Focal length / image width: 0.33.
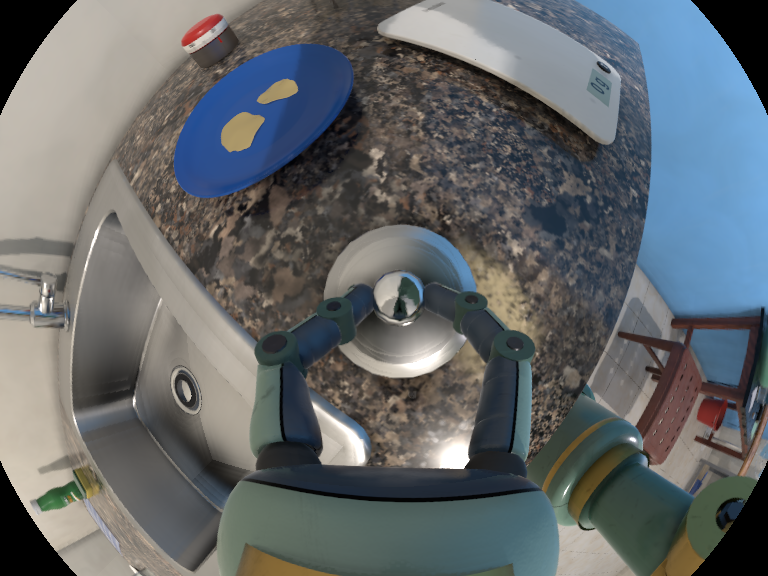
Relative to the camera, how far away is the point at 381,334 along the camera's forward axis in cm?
10.3

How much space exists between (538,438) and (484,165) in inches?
6.76

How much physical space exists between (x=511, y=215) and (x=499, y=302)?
5.1cm

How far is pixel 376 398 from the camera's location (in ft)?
0.421

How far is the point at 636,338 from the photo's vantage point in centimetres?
76.9

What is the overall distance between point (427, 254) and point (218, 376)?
0.375 meters

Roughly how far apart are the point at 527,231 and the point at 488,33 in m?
0.190

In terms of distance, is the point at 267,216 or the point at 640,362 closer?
the point at 267,216

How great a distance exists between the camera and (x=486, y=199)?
0.133m

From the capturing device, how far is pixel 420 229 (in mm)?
109

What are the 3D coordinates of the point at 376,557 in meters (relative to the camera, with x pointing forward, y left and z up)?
(0.016, 0.001, -0.029)

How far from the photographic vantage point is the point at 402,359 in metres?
0.102

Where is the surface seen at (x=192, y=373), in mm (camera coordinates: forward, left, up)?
(321, 318, -142)

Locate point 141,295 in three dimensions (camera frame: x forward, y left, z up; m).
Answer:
(0.293, 0.415, -0.013)

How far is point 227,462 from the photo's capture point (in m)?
0.302

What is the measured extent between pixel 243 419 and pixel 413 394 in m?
0.322

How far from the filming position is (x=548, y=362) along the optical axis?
4.76 inches

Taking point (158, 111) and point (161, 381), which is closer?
point (158, 111)

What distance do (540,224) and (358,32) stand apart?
24.7 cm

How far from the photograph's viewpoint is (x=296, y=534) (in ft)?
0.061

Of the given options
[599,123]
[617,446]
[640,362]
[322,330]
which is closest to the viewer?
[322,330]

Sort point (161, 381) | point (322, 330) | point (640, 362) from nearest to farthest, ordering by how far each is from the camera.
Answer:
1. point (322, 330)
2. point (161, 381)
3. point (640, 362)
